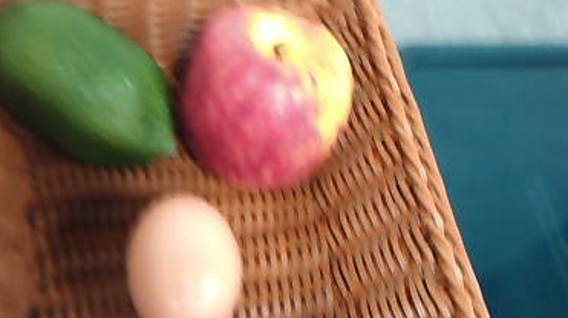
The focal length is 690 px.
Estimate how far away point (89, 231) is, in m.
0.29
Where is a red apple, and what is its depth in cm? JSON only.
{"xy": [267, 81], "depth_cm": 26.6}
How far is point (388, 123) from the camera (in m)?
0.31
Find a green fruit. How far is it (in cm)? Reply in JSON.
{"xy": [69, 77], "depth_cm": 26.4}
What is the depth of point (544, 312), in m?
0.35
